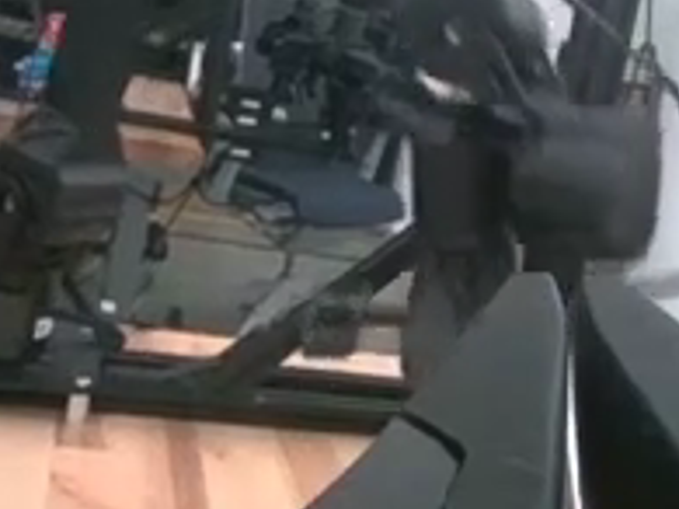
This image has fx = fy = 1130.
Question: From where this photo was taken, how far away is the surface at (304, 441)?
[A] 121.5 centimetres
[B] 78.2 centimetres
[C] 32.3 centimetres
[D] 50.3 centimetres
Answer: B

Question: Say which is nearer to the lens: the surface at (621, 312) or the surface at (252, 423).
[A] the surface at (252, 423)
[B] the surface at (621, 312)
Answer: B

Question: How far from the camera would you say the surface at (308, 357) is?
[A] 86.7 centimetres
[B] 52.8 centimetres
[C] 142.4 centimetres
[D] 233.8 centimetres
Answer: A

Question: how much behind the surface at (457, 106) is the surface at (67, 259)
[A] 10.6 centimetres
[B] 19.6 centimetres
Answer: B

Question: Measure the surface at (308, 357) to the surface at (349, 40), straight line.
[A] 500.1 centimetres
[B] 76.1 centimetres
[C] 267.0 centimetres
[D] 142.6 centimetres
Answer: D

